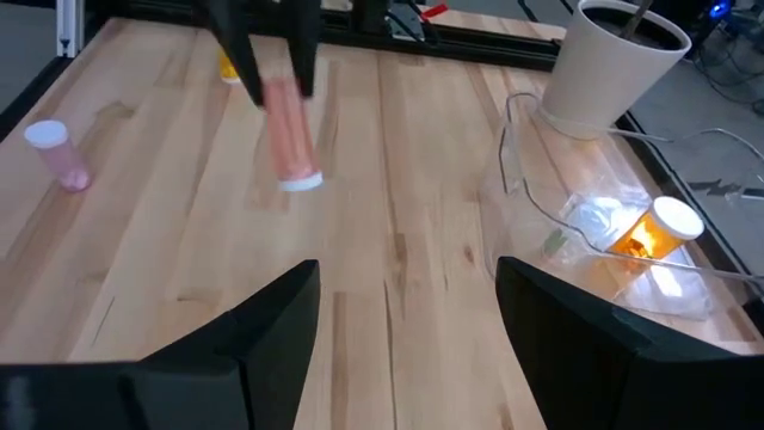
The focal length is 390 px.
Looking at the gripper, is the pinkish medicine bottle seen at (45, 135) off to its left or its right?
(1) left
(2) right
1
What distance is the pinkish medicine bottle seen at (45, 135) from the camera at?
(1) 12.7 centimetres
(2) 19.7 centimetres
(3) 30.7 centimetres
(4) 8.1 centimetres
3
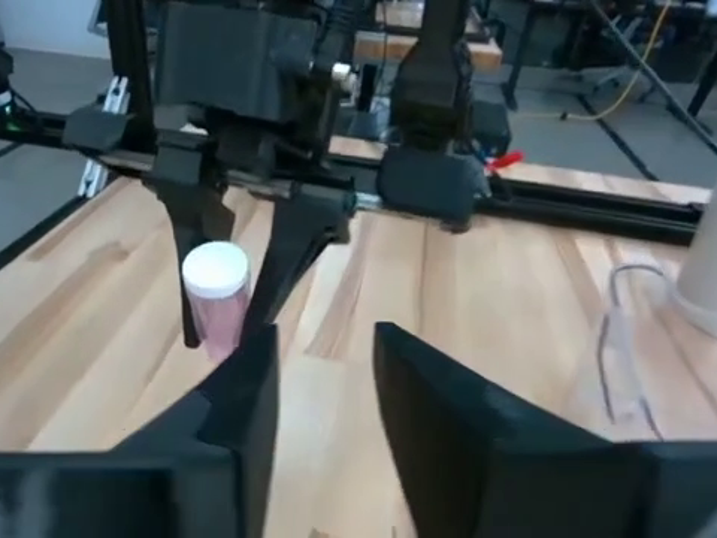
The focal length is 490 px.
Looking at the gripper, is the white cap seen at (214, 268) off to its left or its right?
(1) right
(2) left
2
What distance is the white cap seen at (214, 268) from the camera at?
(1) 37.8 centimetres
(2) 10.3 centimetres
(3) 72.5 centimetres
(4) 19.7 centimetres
4
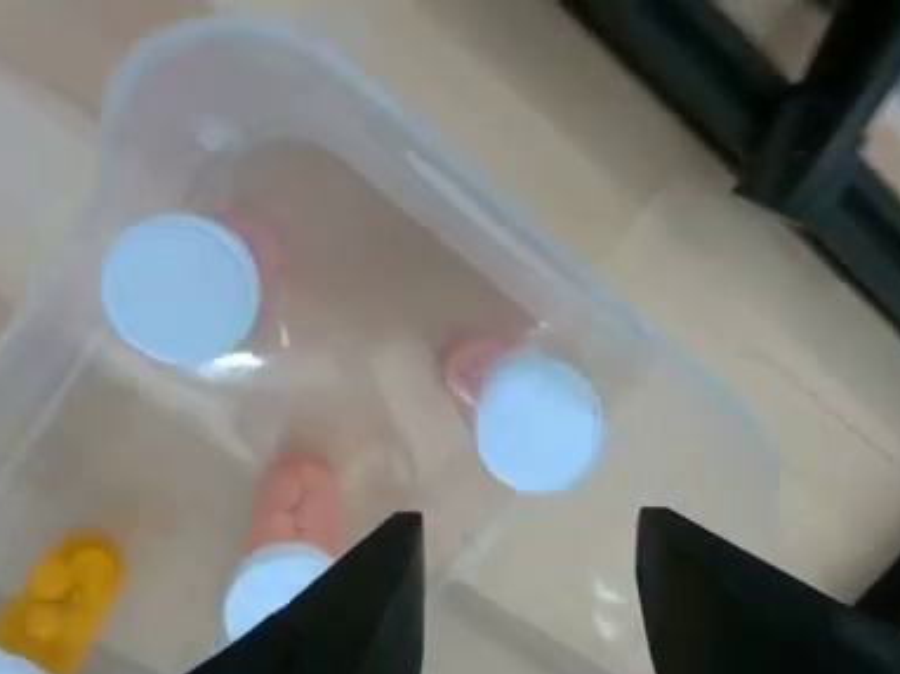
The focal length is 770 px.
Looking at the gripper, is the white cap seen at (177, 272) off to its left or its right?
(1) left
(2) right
1
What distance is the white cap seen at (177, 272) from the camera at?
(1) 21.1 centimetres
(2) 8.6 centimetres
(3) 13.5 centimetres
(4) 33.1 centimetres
3
